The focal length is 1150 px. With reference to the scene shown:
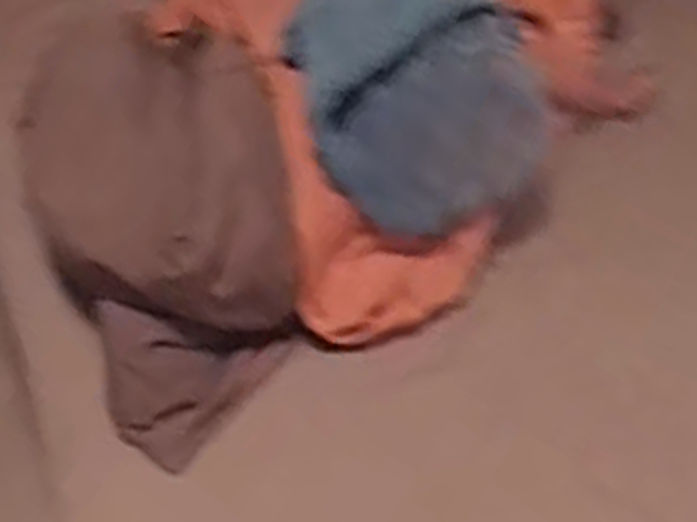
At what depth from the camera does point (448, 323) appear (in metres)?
1.064

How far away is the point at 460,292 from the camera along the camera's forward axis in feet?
3.530

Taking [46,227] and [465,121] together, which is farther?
[46,227]

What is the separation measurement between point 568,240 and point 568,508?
0.247 meters

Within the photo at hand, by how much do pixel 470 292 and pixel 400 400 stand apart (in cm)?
12.6

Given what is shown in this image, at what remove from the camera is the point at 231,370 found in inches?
41.36

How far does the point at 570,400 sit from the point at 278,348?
10.20 inches

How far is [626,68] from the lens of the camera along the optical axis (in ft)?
4.005

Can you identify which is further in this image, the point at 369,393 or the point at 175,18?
the point at 175,18

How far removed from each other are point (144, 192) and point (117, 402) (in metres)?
0.192

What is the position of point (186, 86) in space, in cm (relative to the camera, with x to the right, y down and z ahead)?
(-15.5, -16.7, 108.7)

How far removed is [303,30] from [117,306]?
1.007 ft

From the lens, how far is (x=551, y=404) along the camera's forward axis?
1029 mm

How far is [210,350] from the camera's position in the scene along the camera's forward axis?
1046 millimetres

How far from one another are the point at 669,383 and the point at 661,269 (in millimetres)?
108

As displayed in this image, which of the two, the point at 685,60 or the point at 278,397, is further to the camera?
the point at 685,60

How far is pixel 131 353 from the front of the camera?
102.8 centimetres

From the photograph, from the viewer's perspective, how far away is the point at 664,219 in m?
1.106

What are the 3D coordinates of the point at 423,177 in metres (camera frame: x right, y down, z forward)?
(0.068, -0.076, 1.056)

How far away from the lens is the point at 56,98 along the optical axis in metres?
1.238

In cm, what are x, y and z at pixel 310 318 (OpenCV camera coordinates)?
(-3.4, 5.1, 102.6)
